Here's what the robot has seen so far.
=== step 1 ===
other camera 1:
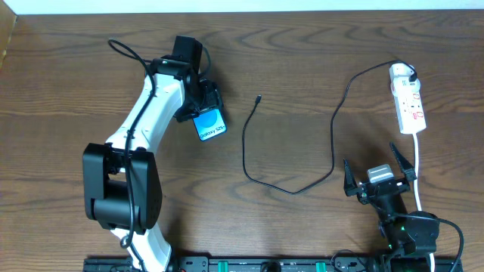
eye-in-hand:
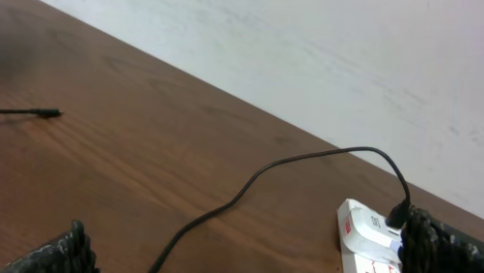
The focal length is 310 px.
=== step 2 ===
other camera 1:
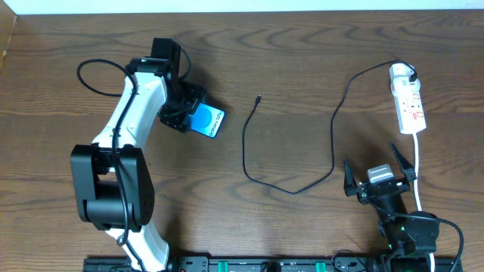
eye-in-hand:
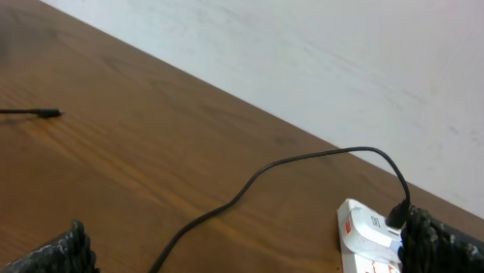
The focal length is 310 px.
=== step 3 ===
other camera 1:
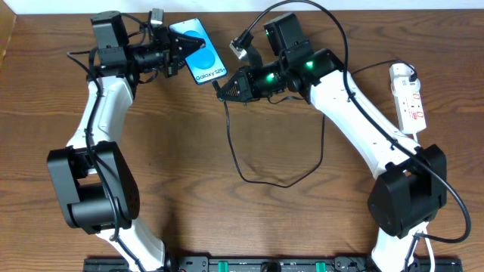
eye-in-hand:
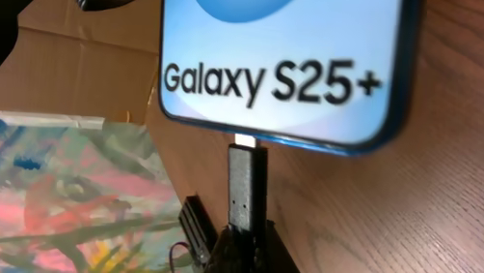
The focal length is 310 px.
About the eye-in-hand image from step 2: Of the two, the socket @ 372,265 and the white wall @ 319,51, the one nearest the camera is the socket.
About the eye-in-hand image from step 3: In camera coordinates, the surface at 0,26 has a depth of 6.2 inches.
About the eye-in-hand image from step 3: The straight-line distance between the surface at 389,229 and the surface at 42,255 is 43.5 inches.
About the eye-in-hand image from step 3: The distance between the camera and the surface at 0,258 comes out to 36.7 inches.
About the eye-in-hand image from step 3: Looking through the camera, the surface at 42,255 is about 39.6 inches away.
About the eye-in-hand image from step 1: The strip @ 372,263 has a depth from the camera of 13.3 inches.
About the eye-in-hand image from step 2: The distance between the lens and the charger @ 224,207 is 14.0 inches.
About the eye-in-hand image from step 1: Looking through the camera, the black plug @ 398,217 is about 13.5 inches away.
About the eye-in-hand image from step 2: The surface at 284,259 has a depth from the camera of 12.9 inches.
